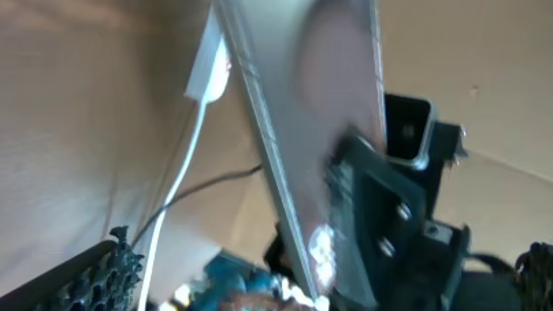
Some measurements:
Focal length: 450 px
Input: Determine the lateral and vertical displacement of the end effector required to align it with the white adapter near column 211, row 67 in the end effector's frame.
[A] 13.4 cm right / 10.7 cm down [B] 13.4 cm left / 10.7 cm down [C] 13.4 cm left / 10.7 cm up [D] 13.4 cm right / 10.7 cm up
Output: B
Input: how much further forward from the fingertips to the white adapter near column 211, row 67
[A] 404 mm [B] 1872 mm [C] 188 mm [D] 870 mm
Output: A
